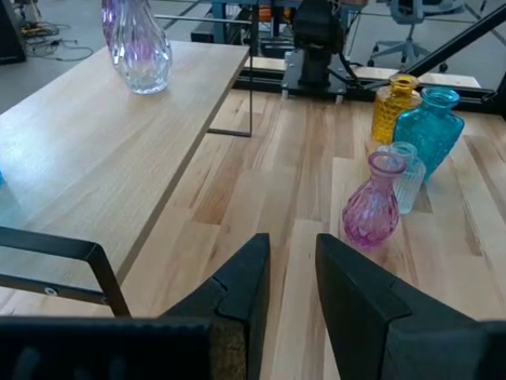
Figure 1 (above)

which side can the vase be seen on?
right
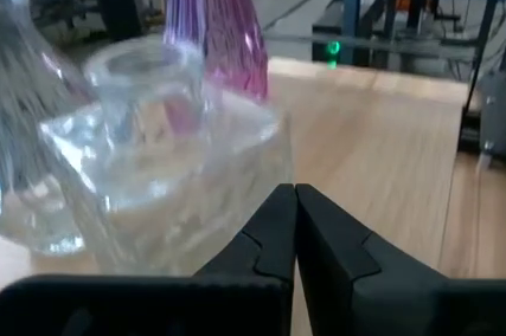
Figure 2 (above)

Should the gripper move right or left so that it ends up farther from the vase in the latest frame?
right
